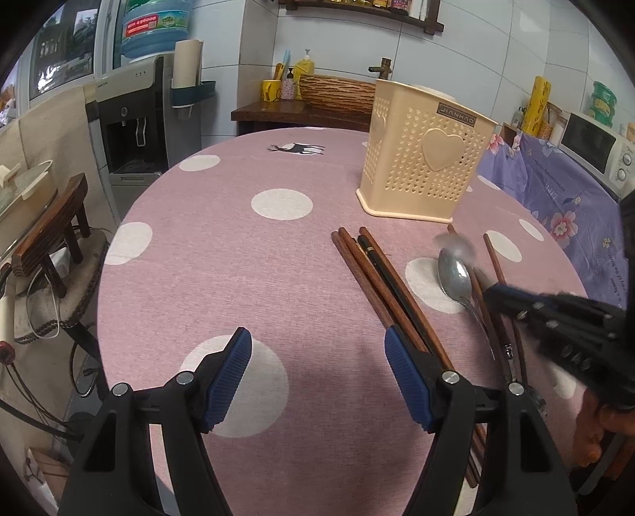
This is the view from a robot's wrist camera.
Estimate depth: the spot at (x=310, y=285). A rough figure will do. It's about 19 cm away.
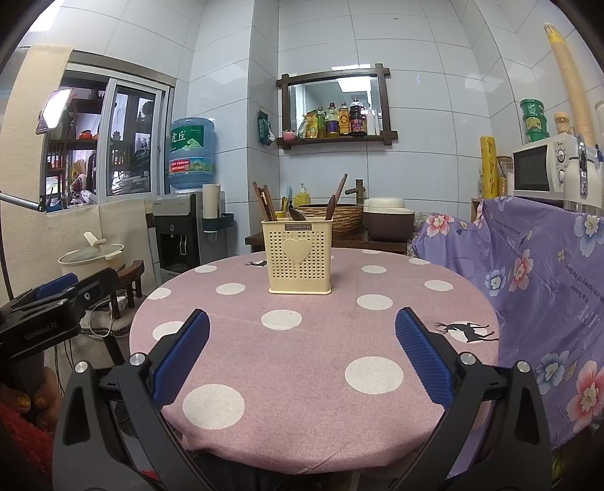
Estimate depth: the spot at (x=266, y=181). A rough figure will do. It's about 137 cm away.
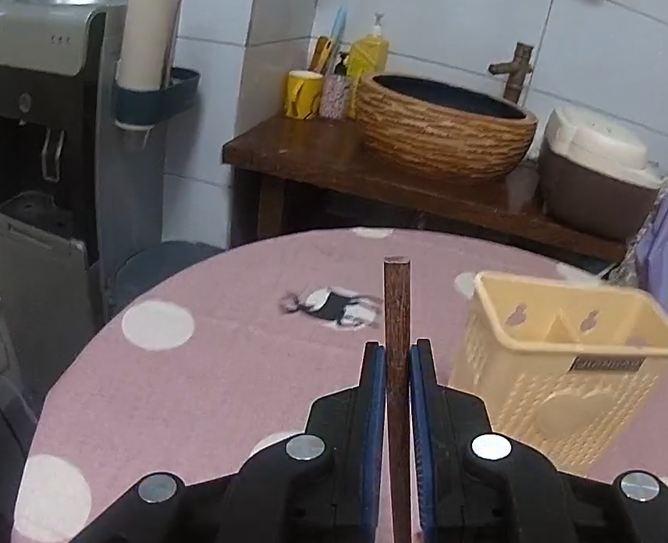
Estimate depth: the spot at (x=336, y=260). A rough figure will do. It's about 57 cm away.
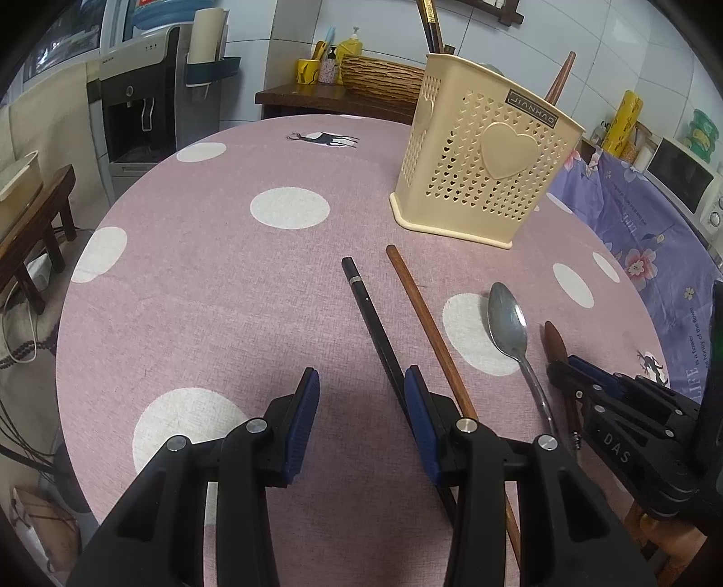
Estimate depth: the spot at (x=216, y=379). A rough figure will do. It's about 12 cm away.
